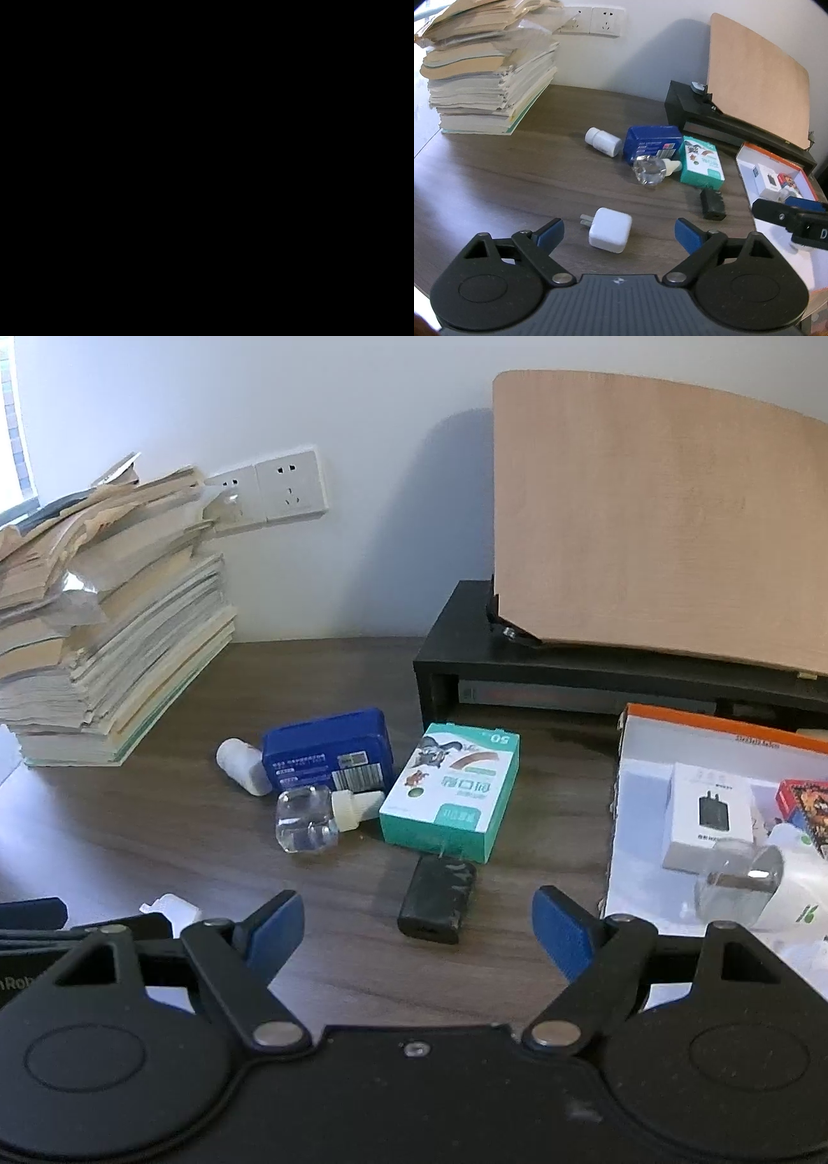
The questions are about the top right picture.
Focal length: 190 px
How far is the white charger at pixel column 609, row 230 from where the picture was taken?
7.7 inches
Tell me how far into the scene the dark wood-grain table at pixel column 504, row 181 sits, measured from the camera.
9.8 inches
Is the orange box at pixel column 776, row 157 less than 30 inches away from where the picture was taken?
Yes
how far between the surface at column 706, row 191 and the white charger at pixel column 609, row 230
6.4 inches
Does the camera see the surface at column 562, row 110 from a shorter distance than the surface at column 654, row 282?
No
Compute the depth of the surface at column 719, row 166 in camera coordinates.
11.9 inches
please estimate depth for the surface at column 487, row 39
7.1 inches
